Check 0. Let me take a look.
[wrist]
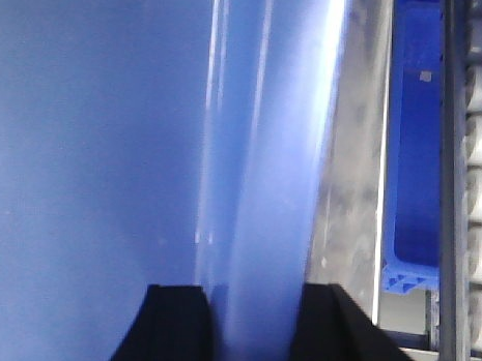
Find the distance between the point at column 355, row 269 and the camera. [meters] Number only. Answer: 0.257
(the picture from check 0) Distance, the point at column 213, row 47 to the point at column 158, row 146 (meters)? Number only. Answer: 0.048
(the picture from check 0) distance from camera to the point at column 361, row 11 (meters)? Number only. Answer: 0.302
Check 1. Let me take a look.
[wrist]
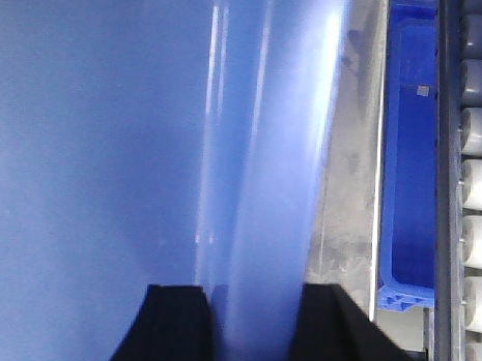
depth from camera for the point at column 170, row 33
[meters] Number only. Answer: 0.227
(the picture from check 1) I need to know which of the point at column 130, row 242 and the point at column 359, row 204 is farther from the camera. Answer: point at column 359, row 204
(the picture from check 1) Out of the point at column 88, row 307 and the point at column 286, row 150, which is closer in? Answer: point at column 286, row 150
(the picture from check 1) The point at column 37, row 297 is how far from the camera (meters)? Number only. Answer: 0.204
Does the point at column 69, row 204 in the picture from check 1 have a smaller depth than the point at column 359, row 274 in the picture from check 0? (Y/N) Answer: Y.
